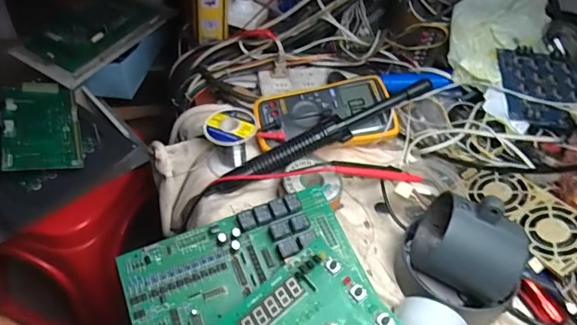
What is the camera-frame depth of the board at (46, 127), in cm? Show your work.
Opposite edges: (41, 82), (41, 171)
True span across the line of sight ≈ 15.0 cm
Span in pixels = 171 - 82 = 89 px
Focal length ≈ 450 px
Depth = focal length × true span / span in pixels = 450 × 15.0 / 89 = 75.8 cm
